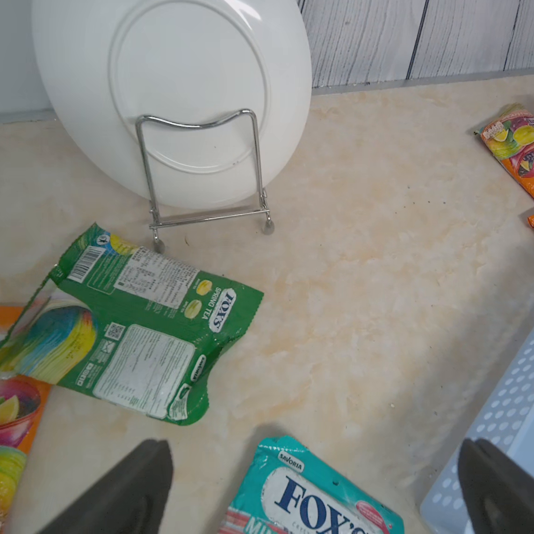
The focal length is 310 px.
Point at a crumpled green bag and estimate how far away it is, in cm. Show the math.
Location: (147, 313)
Edge pixels: (34, 293), (213, 366)
Size in the image = √((213 - 34)² + (366 - 293)²) = 193 px
Actual size ≈ 15.3 cm
Depth = focal length · actual size / size in the image = 310 · 15.3 / 193 = 24.6 cm
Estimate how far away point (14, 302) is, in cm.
27.1
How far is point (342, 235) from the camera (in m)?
0.362
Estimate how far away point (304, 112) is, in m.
0.279
